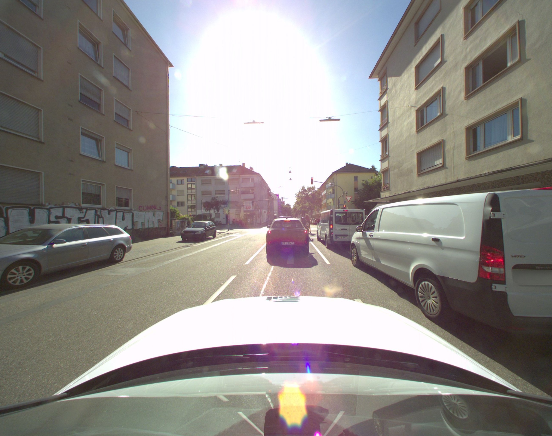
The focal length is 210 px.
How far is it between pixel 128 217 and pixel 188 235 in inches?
156

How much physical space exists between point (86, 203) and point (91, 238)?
6386 mm

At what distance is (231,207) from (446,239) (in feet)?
166

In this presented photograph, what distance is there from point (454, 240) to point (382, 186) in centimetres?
1766

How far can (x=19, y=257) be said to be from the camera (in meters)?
5.11

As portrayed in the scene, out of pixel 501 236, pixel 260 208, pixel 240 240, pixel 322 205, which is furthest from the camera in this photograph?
pixel 322 205

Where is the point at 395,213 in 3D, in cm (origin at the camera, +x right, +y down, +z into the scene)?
(249, -9, 425)

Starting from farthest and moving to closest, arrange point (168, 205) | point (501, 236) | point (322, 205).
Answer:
point (322, 205) → point (168, 205) → point (501, 236)

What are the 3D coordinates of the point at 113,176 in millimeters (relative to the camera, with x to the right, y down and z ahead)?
(-10080, -2556, 13050)

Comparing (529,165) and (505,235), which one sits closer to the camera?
(505,235)

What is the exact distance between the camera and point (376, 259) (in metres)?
4.88

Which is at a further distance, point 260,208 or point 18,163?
point 260,208

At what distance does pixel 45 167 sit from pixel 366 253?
13777 mm

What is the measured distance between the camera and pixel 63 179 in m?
10.3

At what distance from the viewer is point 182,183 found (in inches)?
2093

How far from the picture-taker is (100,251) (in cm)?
731

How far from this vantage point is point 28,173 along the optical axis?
356 inches

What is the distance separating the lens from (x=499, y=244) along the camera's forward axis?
2277mm

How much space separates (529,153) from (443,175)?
13.2ft

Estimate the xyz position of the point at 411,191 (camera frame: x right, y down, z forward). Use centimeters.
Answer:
(800, -154, 1209)

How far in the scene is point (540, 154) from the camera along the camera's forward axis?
6.59m

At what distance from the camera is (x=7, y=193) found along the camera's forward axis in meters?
8.33

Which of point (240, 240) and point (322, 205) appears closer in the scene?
point (240, 240)
